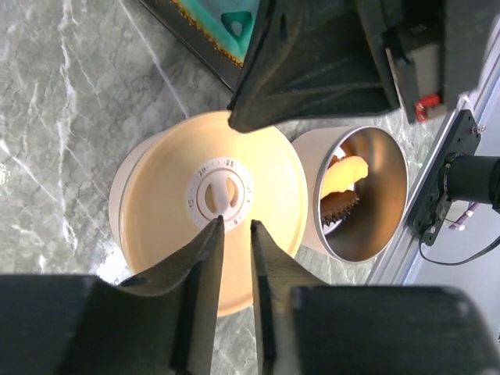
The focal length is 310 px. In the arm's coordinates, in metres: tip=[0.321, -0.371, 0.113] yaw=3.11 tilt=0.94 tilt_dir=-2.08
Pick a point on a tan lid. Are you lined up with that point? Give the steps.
Tan lid: at (205, 169)
Where the gripper would land if it went straight down: (215, 218)
Offset right in the picture ≈ -0.007 m
Offset up in the picture ≈ 0.026 m
Picture right, in the arm's axes = (cos(yaw), sin(yaw)) = (cos(3.11), sin(3.11)) = (-1.000, 0.032)
Picture up, in the arm's axes = (-sin(yaw), cos(yaw)) = (-0.032, -1.000)
Move = offset right * picture right + offset up * picture up = -0.007 * (-1.000, 0.032) + 0.026 * (-0.032, -1.000) = (0.006, -0.026) m
New position = tip + move = (0.321, -0.371) + (0.006, -0.026) = (0.327, -0.397) m
Length of the move = sqrt(0.006^2 + (-0.026)^2) = 0.027 m
Lined up (within 0.02 m)? 0.027 >= 0.02, so no
